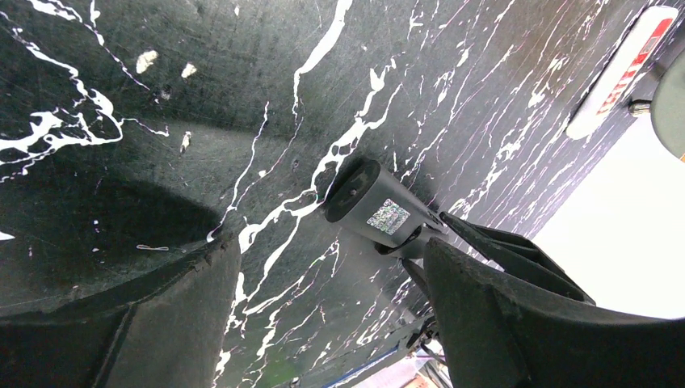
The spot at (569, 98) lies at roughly 33.0 cm from the camera.
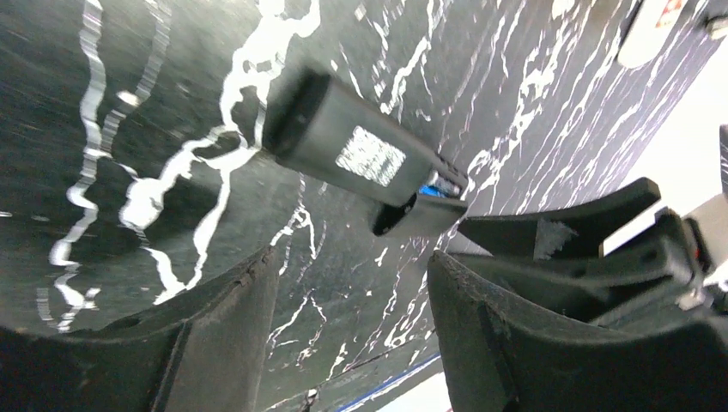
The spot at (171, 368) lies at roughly 6.5 cm from the camera.
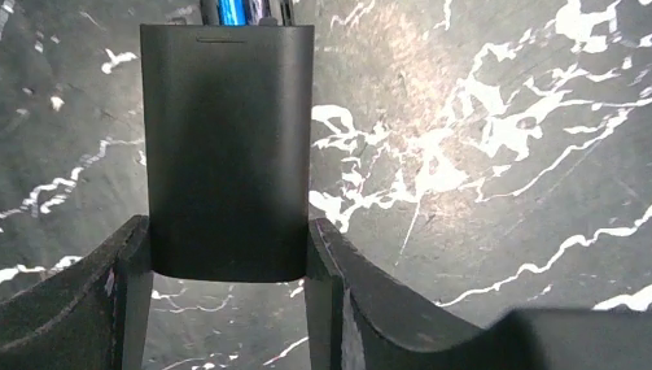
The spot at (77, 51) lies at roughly 23.6 cm from the camera.
